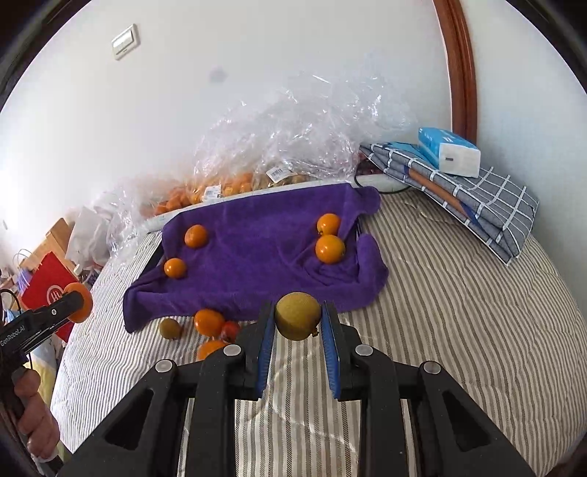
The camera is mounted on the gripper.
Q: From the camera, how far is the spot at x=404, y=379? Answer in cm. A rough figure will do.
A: 6 centimeters
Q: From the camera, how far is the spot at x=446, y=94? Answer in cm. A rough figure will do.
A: 38 centimeters
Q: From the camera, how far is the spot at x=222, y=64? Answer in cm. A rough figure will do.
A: 35 centimeters
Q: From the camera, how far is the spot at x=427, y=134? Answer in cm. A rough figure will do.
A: 35 centimeters
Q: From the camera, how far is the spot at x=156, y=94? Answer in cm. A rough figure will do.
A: 38 centimeters
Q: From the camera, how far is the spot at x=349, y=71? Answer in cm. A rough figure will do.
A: 37 centimeters
